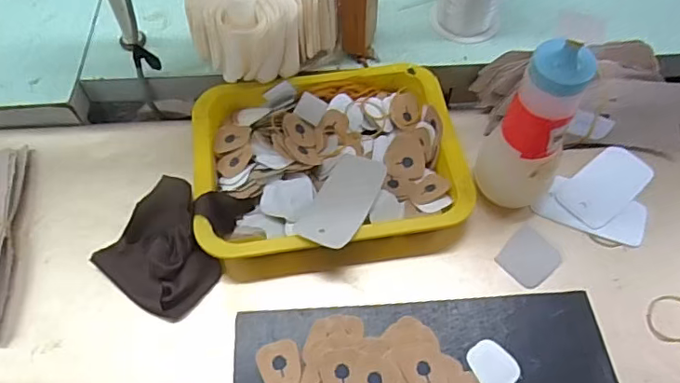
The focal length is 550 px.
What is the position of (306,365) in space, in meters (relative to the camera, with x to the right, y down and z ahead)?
(-0.027, 0.138, 0.441)

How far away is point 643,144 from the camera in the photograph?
564mm

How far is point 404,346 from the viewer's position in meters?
0.441

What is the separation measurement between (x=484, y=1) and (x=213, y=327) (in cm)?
43.5

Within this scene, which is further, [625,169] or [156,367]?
[625,169]

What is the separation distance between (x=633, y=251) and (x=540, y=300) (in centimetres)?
11.8

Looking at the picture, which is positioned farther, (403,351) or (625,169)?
(625,169)

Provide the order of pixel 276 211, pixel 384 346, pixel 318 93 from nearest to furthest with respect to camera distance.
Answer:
pixel 384 346 < pixel 276 211 < pixel 318 93

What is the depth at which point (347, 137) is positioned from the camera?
546mm

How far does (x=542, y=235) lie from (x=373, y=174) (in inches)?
6.67

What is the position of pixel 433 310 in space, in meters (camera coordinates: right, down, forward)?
(0.079, 0.100, 0.467)

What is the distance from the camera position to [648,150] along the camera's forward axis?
1.848 ft

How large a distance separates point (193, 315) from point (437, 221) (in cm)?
23.6

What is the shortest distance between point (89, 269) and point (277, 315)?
0.184 m

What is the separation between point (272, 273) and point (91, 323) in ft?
0.537

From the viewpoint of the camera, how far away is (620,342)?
0.472m

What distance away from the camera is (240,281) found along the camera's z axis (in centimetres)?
50.9

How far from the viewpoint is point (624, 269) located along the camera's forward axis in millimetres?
508

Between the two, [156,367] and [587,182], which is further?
[587,182]

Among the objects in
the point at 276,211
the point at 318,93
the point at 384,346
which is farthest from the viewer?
the point at 318,93

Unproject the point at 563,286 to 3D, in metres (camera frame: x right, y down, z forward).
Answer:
(0.199, 0.085, 0.499)

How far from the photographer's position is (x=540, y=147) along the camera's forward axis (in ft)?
1.496

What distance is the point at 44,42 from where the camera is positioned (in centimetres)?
61.5
